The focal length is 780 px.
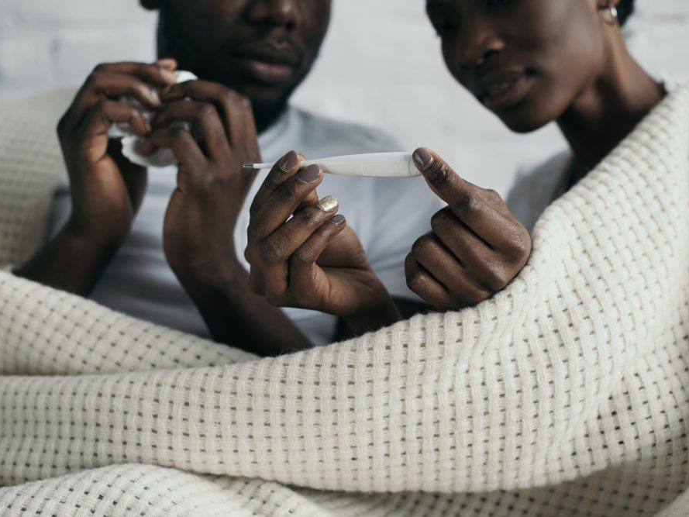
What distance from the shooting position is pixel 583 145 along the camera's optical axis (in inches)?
35.6

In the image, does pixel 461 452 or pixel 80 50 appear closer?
pixel 461 452

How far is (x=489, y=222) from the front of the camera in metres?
0.53

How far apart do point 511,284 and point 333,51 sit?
2.61 ft

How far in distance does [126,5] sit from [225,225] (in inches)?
25.1

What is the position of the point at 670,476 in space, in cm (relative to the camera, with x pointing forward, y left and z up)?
(60, -25, -17)

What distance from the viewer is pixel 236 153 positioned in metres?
0.76

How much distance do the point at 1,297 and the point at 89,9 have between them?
0.71 meters

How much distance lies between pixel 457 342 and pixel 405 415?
7 cm

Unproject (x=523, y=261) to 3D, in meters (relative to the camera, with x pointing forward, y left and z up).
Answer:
(0.56, -0.13, 0.00)

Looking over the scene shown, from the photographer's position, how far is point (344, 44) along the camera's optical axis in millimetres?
1259

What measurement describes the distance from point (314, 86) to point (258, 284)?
0.73 m

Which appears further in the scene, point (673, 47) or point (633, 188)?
point (673, 47)

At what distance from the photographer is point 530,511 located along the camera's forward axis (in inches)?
24.6

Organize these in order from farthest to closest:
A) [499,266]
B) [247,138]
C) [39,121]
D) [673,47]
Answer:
[673,47] > [39,121] > [247,138] > [499,266]

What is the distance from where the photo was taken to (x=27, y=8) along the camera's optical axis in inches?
48.7

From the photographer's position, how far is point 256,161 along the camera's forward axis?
0.79 m

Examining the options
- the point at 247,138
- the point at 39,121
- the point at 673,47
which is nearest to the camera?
the point at 247,138

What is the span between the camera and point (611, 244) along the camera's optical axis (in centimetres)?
61

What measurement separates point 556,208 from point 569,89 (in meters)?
0.25

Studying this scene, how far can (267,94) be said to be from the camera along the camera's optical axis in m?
0.98

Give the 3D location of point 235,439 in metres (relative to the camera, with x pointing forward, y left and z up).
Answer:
(0.58, 0.08, -0.14)

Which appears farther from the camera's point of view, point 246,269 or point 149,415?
point 246,269
